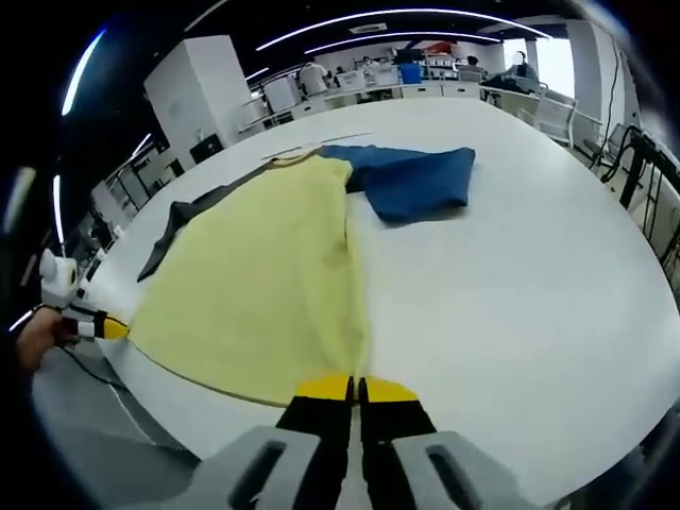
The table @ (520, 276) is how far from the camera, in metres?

0.133 metres

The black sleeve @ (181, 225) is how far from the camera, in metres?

0.365 metres

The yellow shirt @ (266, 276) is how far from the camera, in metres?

0.193 metres

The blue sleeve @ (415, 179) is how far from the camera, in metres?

0.218 metres

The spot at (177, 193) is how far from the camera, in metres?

0.679 metres

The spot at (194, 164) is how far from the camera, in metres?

2.250 metres

